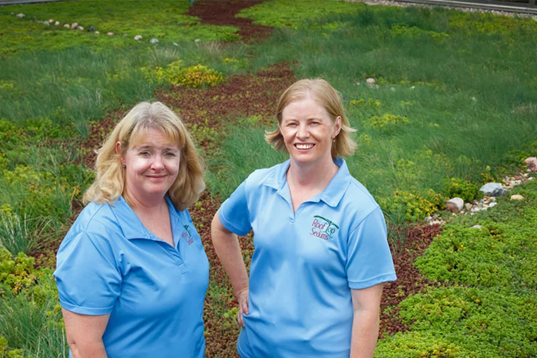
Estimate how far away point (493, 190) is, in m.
7.152
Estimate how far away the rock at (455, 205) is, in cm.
675.4
